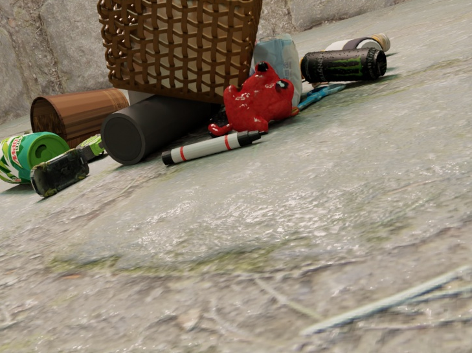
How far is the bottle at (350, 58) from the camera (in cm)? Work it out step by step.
Opposite edges: (299, 62), (390, 45)
Real size parallel to the image plane ≈ 18.0 cm
Size in pixels = √((390 − 299)² + (62 − 45)²) = 93 px
Focal length ≈ 590 px
Depth = focal length × real size ÷ size in pixels = 590 × 18.0 ÷ 93 = 114.2 cm
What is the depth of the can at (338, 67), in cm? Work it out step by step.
Opposite edges: (300, 69), (386, 62)
Real size parallel to the image plane ≈ 14.2 cm
Size in pixels = √((386 − 300)² + (69 − 62)²) = 86 px
Depth = focal length × real size ÷ size in pixels = 590 × 14.2 ÷ 86 = 97.4 cm
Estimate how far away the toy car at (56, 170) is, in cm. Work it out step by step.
Opposite edges: (32, 186), (87, 160)
Real size parallel to the image plane ≈ 9.1 cm
Size in pixels = √((87 − 32)² + (186 − 160)²) = 61 px
Depth = focal length × real size ÷ size in pixels = 590 × 9.1 ÷ 61 = 88.0 cm
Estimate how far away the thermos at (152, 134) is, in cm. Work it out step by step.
Opposite edges: (115, 161), (218, 104)
Real size parallel to the image plane ≈ 19.4 cm
Size in pixels = √((218 − 115)² + (161 − 104)²) = 118 px
Depth = focal length × real size ÷ size in pixels = 590 × 19.4 ÷ 118 = 97.0 cm
